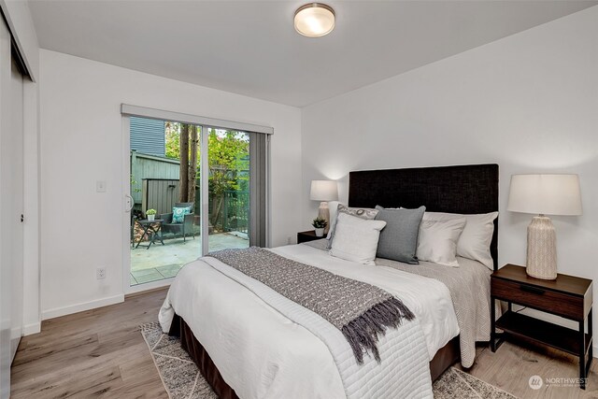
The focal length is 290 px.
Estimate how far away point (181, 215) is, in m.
3.680
